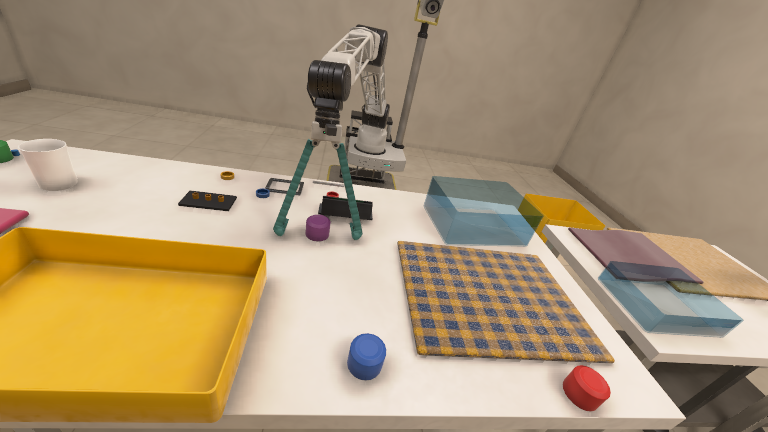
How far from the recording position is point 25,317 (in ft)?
1.857

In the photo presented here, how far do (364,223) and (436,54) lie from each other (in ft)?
10.079

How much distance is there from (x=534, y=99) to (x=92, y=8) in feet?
15.425

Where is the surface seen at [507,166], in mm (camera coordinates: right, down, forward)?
(1611, -646, 4090)

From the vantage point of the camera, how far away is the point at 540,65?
141.07 inches

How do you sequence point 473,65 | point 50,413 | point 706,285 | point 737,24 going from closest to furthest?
point 50,413 < point 706,285 < point 737,24 < point 473,65

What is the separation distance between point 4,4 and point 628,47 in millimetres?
6203

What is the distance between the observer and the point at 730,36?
98.14 inches

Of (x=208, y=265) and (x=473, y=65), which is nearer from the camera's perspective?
(x=208, y=265)

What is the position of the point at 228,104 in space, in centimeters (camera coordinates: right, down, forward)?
(-176.2, -126.3, 355.3)

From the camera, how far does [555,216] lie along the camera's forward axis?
282.9cm

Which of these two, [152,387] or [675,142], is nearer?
[152,387]

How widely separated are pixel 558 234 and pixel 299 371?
1.134 meters

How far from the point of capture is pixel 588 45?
11.504ft

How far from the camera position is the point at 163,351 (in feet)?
1.843

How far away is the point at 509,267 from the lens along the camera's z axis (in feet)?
3.117

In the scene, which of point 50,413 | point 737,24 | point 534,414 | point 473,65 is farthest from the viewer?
point 473,65

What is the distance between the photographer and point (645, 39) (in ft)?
10.531

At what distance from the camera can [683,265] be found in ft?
4.031

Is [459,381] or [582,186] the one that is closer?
[459,381]

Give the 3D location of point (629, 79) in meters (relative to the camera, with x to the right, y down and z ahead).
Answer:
(2.613, -1.453, 3.338)

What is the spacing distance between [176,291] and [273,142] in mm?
2891

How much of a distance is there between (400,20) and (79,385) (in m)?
3.628
